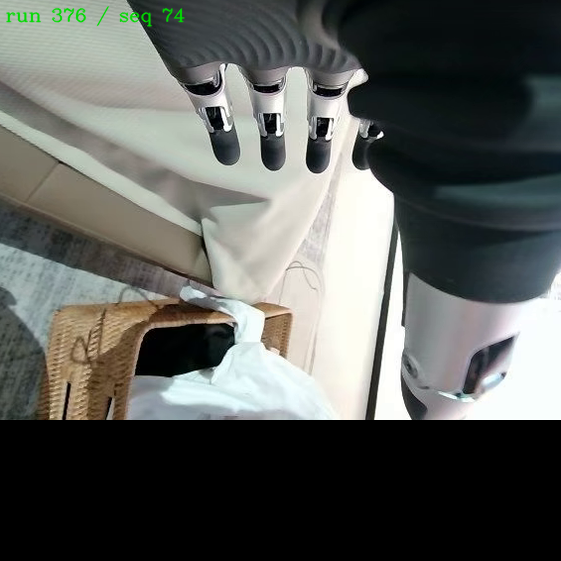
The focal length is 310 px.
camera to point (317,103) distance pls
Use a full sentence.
Along the camera's viewing axis, point (317,103) is 134 millimetres out.

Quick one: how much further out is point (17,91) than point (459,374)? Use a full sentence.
The additional distance from the camera to point (17,91), beyond point (459,374), is 190 millimetres.

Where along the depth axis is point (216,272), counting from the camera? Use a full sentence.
Seen from the camera, point (216,272) lies at a depth of 470 millimetres.

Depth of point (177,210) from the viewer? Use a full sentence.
Measured from the camera, point (177,210) is 392 millimetres away.

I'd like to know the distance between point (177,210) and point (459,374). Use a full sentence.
The estimated distance from point (459,374) to point (177,210) is 375 millimetres.

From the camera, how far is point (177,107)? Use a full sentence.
Measured from the camera, point (177,107) is 284 millimetres away.

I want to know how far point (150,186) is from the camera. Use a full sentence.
From the viewpoint of this photo, point (150,186) is 353 millimetres away.

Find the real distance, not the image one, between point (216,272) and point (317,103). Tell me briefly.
Straight-line distance, point (216,272) to point (317,103): 382 millimetres.

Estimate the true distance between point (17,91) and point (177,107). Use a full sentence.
The distance from point (17,91) to point (177,107) is 114 millimetres.

